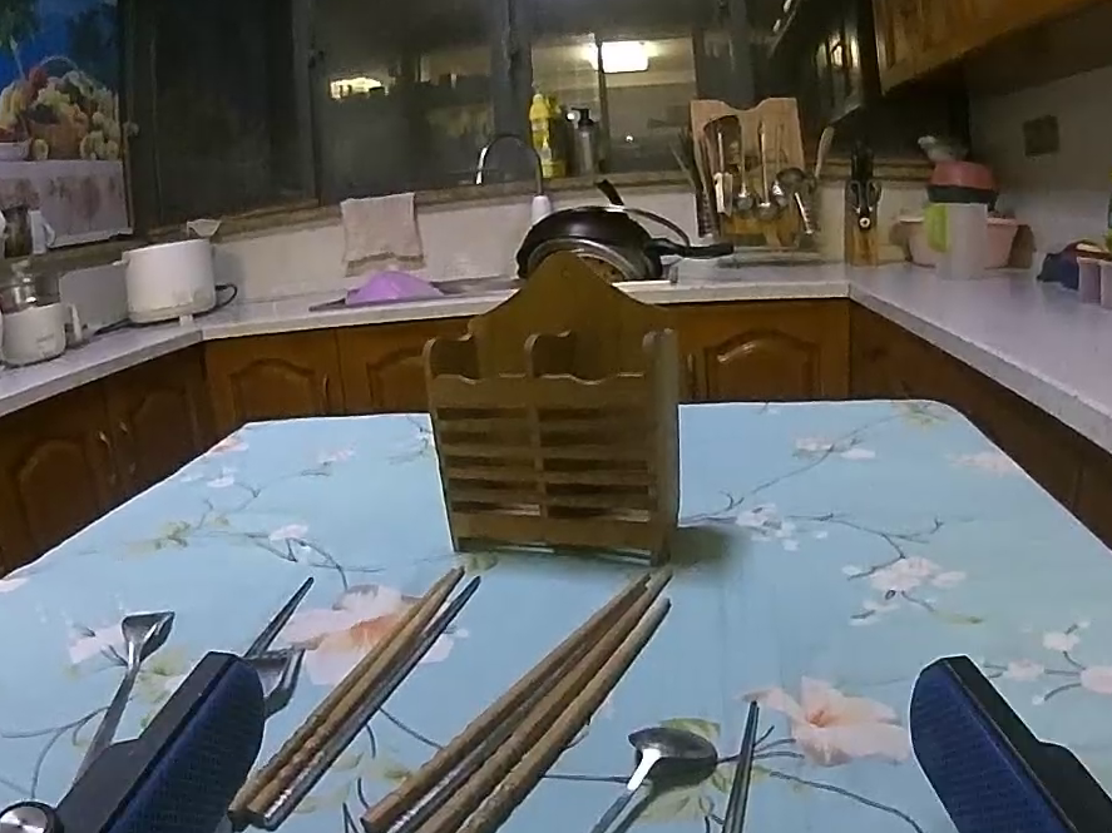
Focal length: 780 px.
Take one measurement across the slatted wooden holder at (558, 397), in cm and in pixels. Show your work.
Actual span: about 18.7 cm
Edges: (550, 548), (553, 258)
Apparent span = sqrt((553 - 550)^2 + (548 - 258)^2) = 290 px
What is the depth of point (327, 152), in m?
2.169
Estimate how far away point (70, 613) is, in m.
0.415
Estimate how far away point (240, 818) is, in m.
0.255
